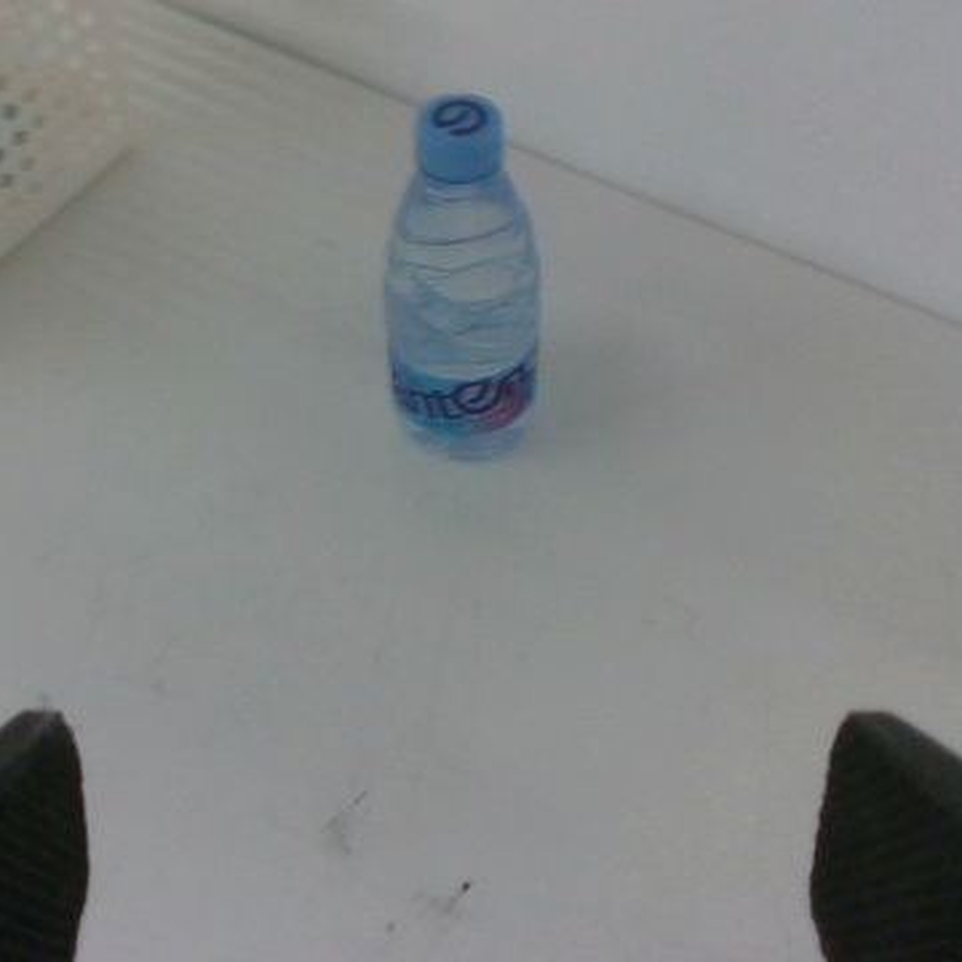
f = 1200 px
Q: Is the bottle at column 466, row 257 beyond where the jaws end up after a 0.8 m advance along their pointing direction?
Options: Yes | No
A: No
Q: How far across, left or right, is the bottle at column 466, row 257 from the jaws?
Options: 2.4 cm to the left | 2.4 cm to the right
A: 2.4 cm to the right
